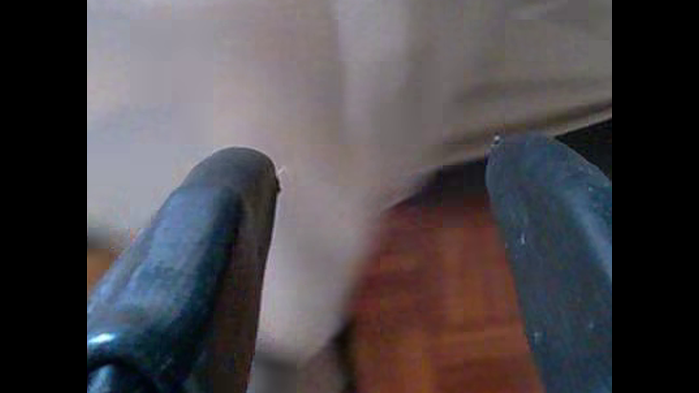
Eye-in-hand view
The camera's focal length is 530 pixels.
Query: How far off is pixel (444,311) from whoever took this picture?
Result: 0.829 meters.
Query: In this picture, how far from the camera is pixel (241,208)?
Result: 0.073 meters.
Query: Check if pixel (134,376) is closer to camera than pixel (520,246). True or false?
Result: True.
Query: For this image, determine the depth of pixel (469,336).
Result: 0.830 meters.
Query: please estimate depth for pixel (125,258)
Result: 0.064 meters.
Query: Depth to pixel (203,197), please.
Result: 0.071 meters.
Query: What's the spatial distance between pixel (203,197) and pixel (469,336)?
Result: 0.819 meters.
